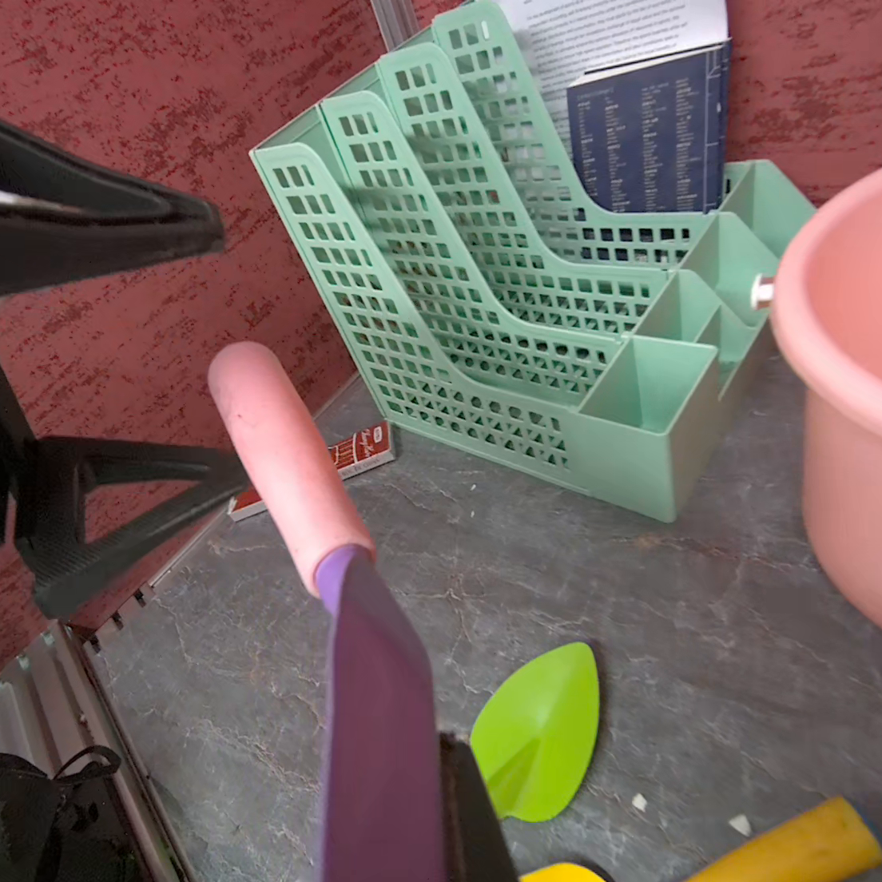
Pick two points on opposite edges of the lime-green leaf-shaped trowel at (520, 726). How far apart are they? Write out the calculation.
Physical size ≈ 7.4 cm
Opposite edges: (476, 720), (595, 738)
Apparent size = √((595 − 476)² + (738 − 720)²) = 120 px
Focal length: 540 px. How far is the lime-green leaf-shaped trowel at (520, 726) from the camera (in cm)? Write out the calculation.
Distance = focal length × physical size / apparent size = 540 × 7.4 / 120 = 33.3 cm
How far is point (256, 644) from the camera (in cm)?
47.0
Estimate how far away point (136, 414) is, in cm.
59.1
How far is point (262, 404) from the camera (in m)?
0.14
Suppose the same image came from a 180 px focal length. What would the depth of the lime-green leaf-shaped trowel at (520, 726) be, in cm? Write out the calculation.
Distance = focal length × physical size / apparent size = 180 × 7.4 / 120 = 11.1 cm
